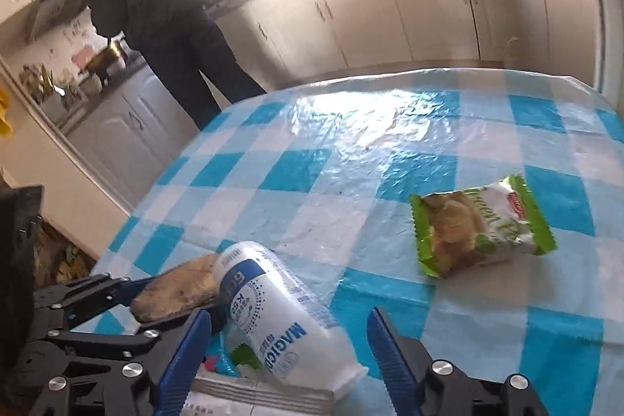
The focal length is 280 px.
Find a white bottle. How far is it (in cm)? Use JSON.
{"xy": [293, 333], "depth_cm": 11.5}
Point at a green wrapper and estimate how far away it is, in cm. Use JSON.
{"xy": [492, 223], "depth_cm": 12.4}
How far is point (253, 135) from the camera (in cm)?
33.1
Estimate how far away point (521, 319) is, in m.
0.105
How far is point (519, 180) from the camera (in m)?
0.130
